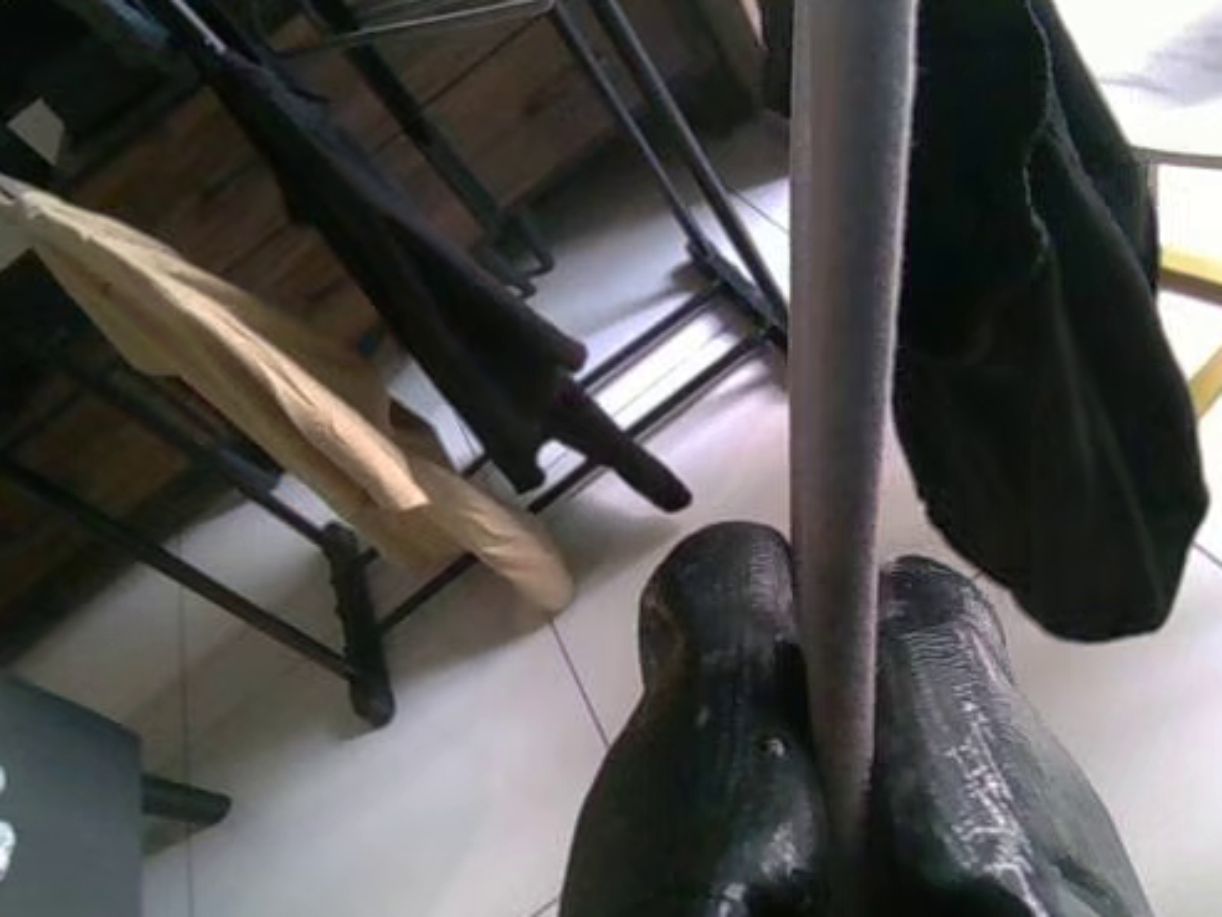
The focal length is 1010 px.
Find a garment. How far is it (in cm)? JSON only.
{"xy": [284, 383], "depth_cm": 82.2}
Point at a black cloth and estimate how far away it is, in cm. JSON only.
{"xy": [495, 359], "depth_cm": 95.8}
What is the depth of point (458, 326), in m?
0.938
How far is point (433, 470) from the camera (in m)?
1.019
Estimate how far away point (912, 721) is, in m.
0.066
